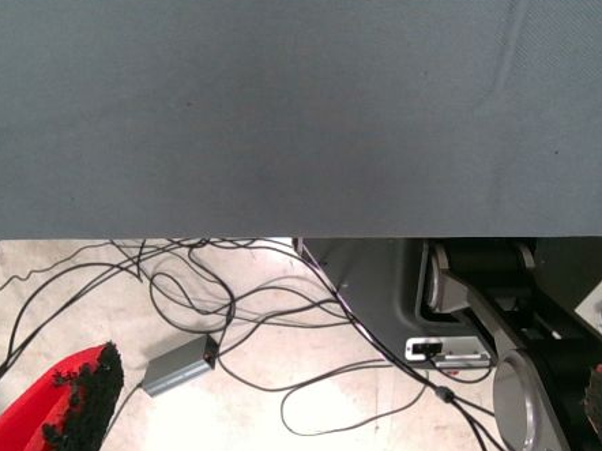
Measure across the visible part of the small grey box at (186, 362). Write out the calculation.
True size ≈ 24.2 cm
Edge pixels: (141, 384), (218, 347)
Size in pixels = √((218 − 141)² + (384 − 347)²) = 85 px
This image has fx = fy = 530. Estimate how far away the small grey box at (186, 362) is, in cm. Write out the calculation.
Distance from the camera = focal length × true size ÷ size in pixels = 530 × 24.2 ÷ 85 = 150.9 cm
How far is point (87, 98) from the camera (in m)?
0.22
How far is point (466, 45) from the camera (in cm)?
20.8
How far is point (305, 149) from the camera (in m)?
0.23
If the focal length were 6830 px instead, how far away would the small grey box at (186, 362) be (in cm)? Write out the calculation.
Distance from the camera = focal length × true size ÷ size in pixels = 6830 × 24.2 ÷ 85 = 1944.5 cm
